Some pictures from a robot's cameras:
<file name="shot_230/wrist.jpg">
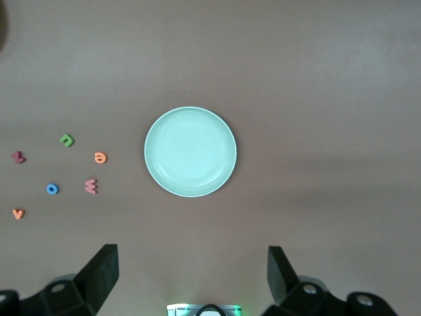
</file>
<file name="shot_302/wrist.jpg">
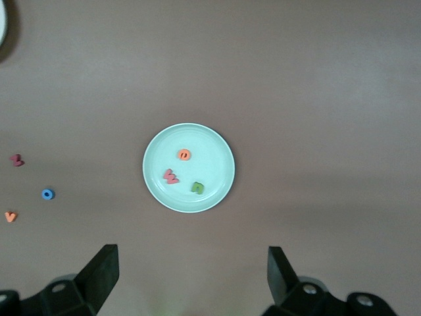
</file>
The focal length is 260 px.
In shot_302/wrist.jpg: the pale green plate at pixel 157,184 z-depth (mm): 572
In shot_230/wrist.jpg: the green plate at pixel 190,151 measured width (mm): 199
